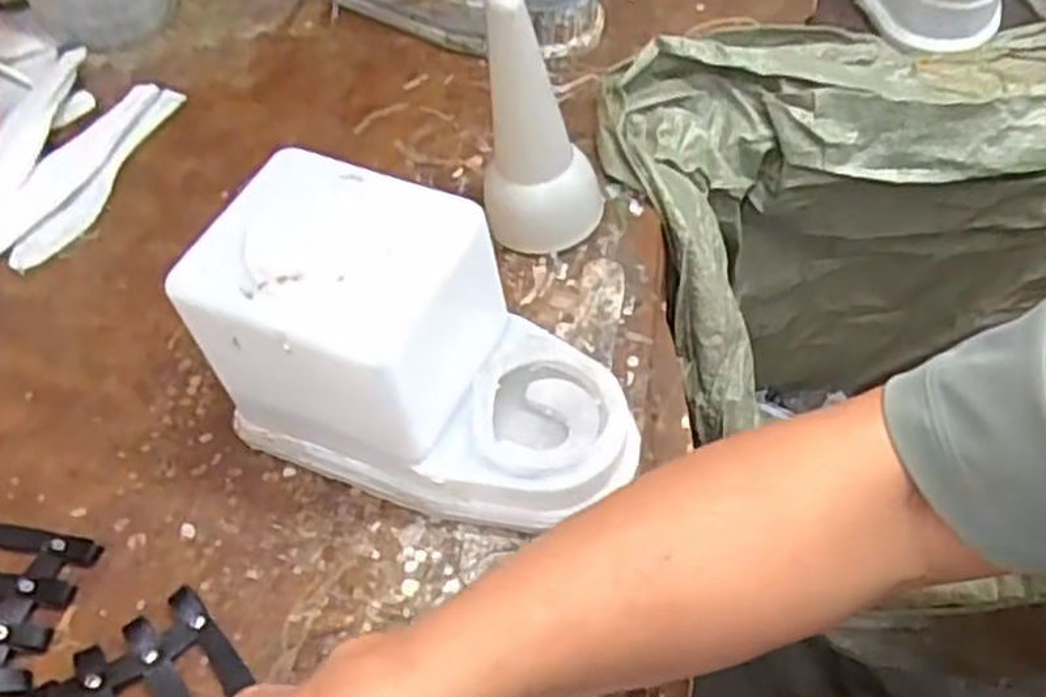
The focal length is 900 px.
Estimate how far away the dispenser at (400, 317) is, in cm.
43.0
